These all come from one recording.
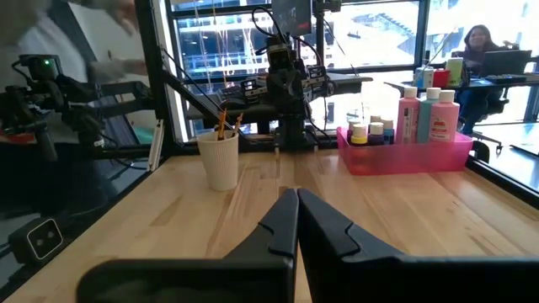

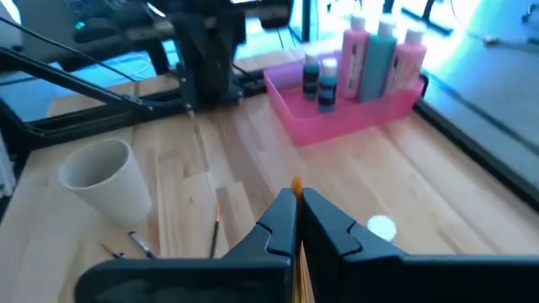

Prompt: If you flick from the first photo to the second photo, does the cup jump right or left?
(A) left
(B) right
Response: (A)

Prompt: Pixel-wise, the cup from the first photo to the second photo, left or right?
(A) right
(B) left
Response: (B)

